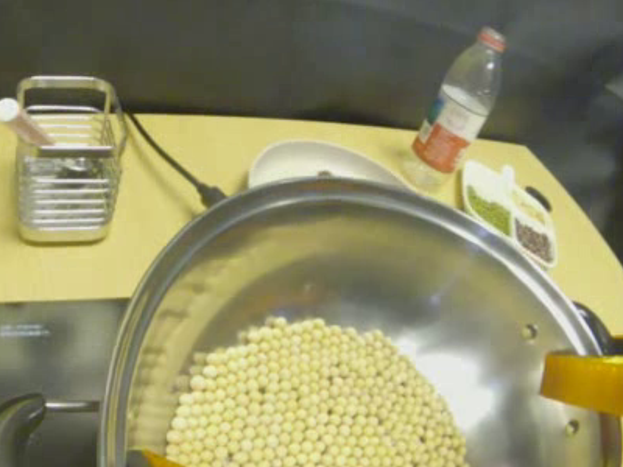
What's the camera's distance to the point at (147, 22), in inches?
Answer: 16.8
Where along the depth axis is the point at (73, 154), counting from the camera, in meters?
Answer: 0.280
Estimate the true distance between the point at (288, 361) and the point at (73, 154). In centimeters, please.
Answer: 19.1
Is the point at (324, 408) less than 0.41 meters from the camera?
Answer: yes
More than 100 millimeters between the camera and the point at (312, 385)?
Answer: yes
